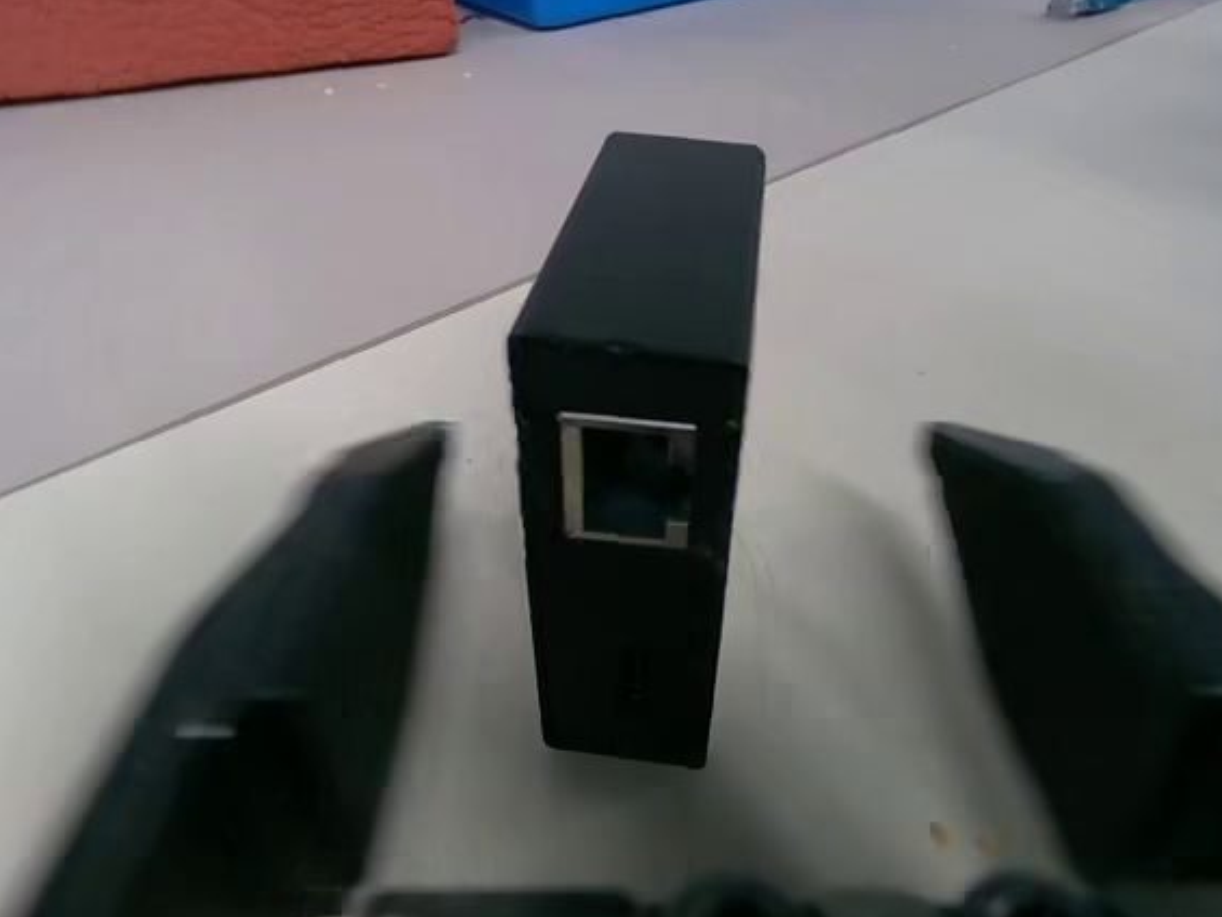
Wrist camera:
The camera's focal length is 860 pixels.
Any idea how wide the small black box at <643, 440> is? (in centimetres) 1.9
